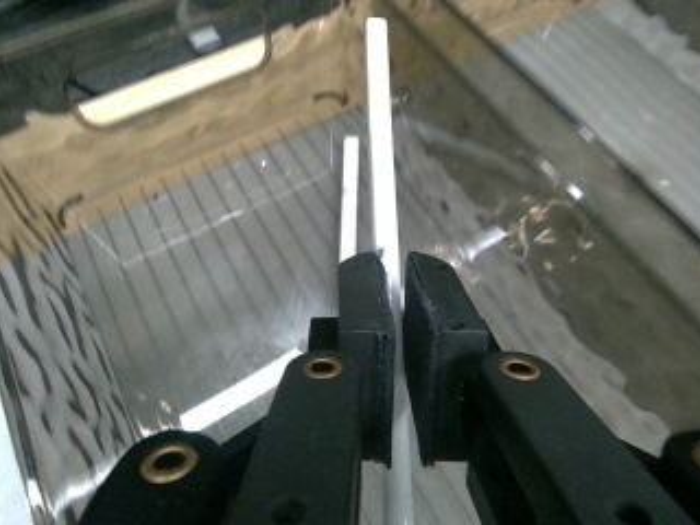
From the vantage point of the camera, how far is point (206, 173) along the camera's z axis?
0.742 feet

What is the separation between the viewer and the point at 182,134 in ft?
0.724

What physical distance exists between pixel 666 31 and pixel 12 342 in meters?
0.343

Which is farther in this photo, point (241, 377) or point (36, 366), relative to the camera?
point (241, 377)

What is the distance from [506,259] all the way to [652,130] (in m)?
0.132

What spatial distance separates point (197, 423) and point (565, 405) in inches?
5.97

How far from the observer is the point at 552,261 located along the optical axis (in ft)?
0.532

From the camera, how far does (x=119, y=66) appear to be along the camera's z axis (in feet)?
0.602

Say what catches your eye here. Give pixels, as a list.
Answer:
- white chopstick [379,132]

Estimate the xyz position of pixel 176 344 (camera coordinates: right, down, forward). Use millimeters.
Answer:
(-70, 33, 192)

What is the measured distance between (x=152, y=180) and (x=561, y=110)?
17.7cm

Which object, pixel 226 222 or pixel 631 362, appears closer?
pixel 631 362

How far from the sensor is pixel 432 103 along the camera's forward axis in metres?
0.182

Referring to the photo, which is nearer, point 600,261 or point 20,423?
point 20,423

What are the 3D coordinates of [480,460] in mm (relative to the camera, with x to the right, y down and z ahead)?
(20, 31, 74)

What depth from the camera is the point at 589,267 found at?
0.492 feet

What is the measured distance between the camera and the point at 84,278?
0.204 m

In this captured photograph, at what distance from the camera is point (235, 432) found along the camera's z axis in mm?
178
